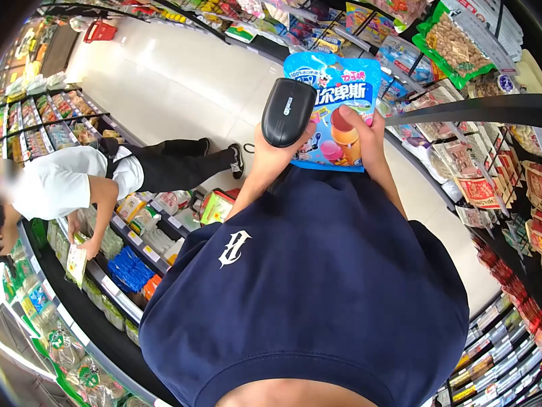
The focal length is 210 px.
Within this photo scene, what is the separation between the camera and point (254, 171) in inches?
13.42

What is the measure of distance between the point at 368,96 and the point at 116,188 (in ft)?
2.41

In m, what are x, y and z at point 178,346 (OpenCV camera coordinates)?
(-0.096, 0.141, 0.159)

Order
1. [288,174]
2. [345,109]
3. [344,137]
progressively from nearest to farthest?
[345,109] < [344,137] < [288,174]

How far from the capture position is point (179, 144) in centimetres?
128.0

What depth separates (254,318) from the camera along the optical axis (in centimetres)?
16.8

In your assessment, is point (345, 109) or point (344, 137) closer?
point (345, 109)

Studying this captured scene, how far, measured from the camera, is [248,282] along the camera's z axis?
20.7 centimetres

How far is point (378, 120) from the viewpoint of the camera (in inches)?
11.92

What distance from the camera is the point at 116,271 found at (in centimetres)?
80.9

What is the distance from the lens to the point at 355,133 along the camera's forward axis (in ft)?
1.03

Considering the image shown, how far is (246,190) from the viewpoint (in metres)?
0.36

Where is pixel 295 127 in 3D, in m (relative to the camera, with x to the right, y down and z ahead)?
(0.033, -0.106, 0.275)

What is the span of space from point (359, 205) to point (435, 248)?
0.16 meters

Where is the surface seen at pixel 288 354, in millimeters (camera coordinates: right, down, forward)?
(13, 121, 136)

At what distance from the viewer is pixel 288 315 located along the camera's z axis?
0.538 feet

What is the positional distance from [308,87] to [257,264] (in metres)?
0.24

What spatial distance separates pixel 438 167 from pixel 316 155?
0.95 metres

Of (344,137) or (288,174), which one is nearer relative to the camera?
(344,137)

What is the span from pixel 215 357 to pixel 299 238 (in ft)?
0.57

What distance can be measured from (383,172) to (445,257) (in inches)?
7.18

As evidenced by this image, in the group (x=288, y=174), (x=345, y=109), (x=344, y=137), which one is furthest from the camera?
(x=288, y=174)

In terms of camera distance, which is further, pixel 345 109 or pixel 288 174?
pixel 288 174
